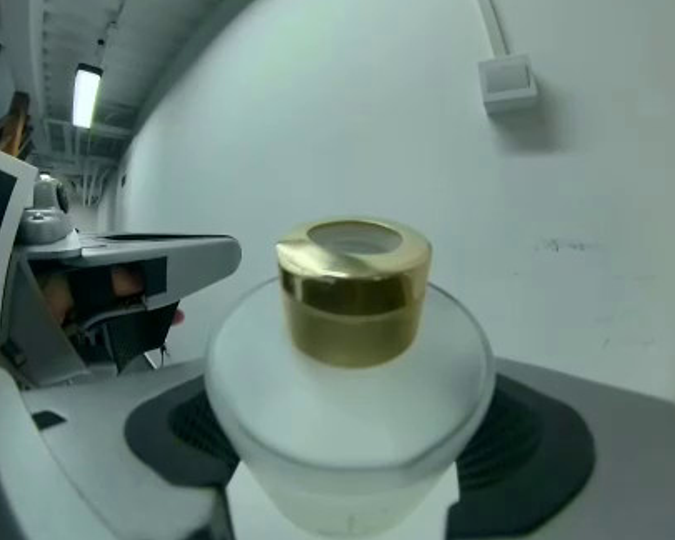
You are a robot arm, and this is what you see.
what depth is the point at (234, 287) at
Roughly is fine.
~0.82 m
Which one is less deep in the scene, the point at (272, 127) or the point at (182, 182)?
The point at (272, 127)
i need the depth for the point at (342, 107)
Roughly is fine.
~0.48 m
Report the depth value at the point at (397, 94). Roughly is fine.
~0.40 m
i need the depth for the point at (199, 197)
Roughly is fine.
~0.94 m
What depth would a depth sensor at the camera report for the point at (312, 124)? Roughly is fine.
~0.53 m
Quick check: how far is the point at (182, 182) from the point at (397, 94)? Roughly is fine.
~1.10 m
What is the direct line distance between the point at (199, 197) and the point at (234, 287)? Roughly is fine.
~0.44 m
